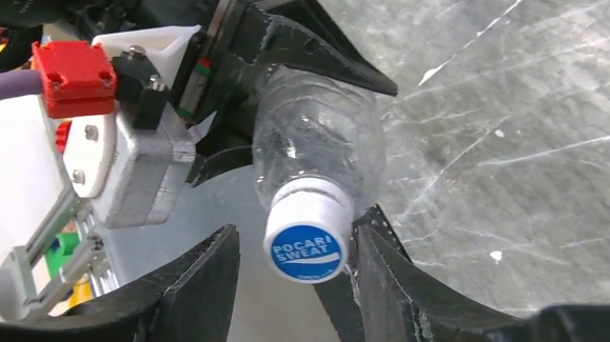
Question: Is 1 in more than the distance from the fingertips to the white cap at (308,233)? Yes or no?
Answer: Yes

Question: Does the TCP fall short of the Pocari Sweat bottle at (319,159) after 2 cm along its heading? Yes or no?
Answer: Yes

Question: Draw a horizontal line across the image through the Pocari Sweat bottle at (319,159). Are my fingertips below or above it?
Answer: Below

